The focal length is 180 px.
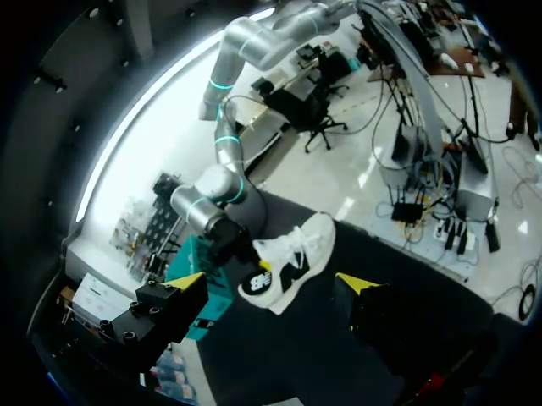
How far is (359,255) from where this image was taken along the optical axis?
0.351 metres

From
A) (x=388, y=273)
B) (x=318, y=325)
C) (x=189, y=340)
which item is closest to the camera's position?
(x=388, y=273)

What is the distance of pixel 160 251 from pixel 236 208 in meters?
2.525

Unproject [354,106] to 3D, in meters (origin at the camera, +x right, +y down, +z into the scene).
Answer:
(1.252, -1.534, 2.180)

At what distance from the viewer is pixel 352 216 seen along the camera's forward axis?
1318mm

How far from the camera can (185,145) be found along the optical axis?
273.9 centimetres

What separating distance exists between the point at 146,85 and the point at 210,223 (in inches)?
121.10

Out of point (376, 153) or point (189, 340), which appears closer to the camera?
point (376, 153)

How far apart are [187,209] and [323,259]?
0.382 meters

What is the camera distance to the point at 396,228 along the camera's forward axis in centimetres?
87.9

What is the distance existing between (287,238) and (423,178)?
3.219ft

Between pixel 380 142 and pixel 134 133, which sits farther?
pixel 134 133

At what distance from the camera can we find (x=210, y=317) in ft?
1.724

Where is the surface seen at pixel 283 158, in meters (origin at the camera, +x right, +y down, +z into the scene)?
(0.190, -0.794, 2.826)

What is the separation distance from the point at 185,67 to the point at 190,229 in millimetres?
3186

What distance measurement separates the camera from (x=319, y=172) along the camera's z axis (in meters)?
1.945

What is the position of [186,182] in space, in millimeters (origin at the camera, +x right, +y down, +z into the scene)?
(-1505, -449, 2909)

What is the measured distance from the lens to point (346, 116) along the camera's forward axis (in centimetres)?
216.3

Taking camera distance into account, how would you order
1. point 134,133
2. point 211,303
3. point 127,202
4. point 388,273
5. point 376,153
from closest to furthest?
point 388,273 < point 211,303 < point 376,153 < point 134,133 < point 127,202

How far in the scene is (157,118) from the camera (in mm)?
2383

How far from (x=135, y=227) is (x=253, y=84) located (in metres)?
3.289

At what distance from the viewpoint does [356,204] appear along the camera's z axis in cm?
134.9

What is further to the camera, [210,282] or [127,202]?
[127,202]
